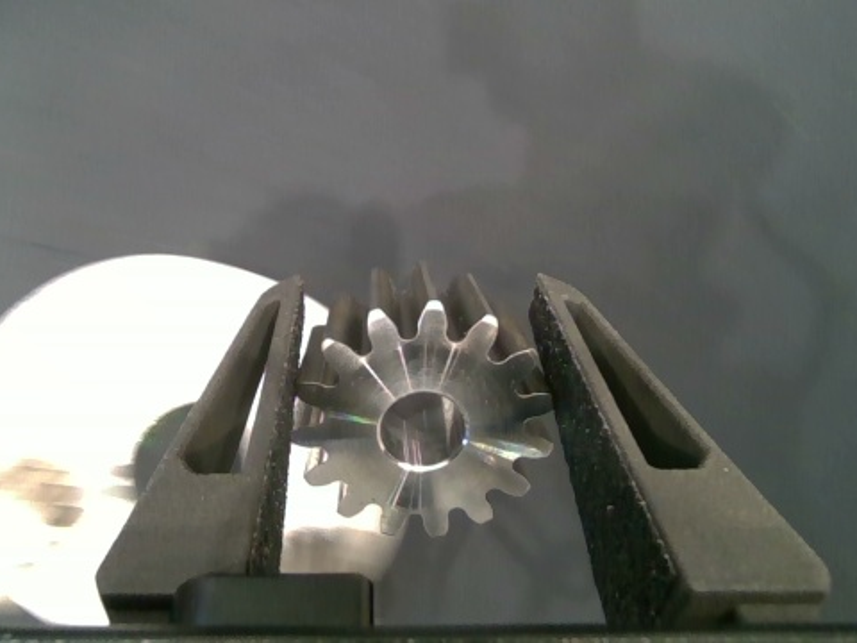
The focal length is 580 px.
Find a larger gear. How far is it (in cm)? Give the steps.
Position in the image: (424, 436)
Opposite edges: (422, 311), (422, 517)
Size in the image = 517 − 311 = 206 px
Real size ≈ 4.0 cm
Distance from the camera = focal length × real size / size in the image = 580 × 4.0 / 206 = 11.3 cm
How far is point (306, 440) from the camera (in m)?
0.109
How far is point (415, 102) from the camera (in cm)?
19.2
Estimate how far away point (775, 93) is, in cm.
19.8
